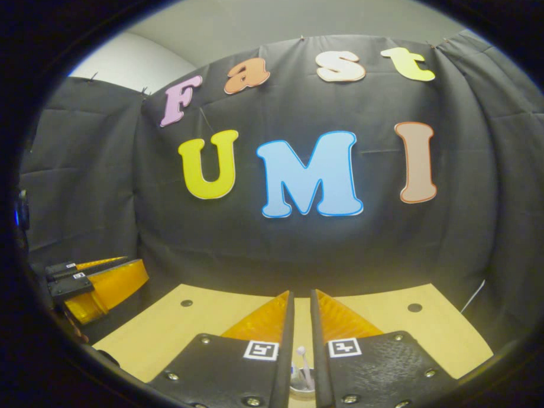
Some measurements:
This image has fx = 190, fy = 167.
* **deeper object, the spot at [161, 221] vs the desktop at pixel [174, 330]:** the spot at [161, 221]
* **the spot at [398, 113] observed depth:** 46.4 centimeters
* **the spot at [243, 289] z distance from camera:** 70.1 centimeters
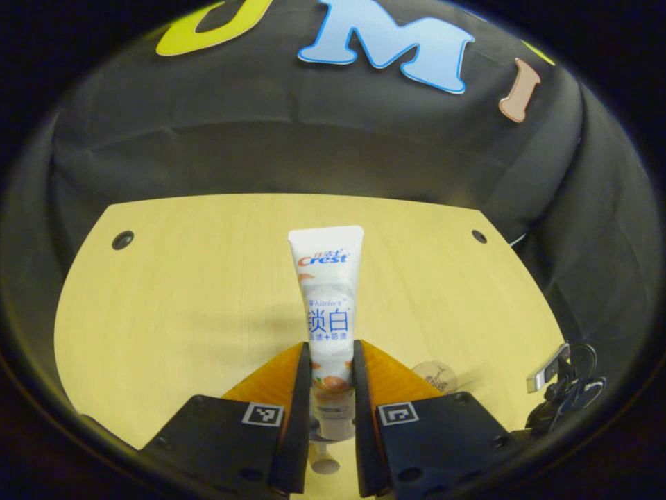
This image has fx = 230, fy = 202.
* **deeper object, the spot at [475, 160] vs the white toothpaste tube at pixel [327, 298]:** the spot at [475, 160]
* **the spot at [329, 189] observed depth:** 56.9 centimeters
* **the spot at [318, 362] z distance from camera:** 11.1 centimeters
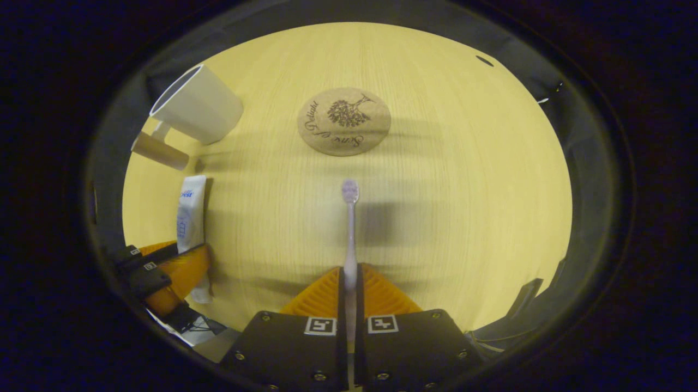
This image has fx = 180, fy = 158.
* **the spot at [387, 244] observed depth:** 14.9 centimeters
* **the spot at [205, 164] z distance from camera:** 16.2 centimeters
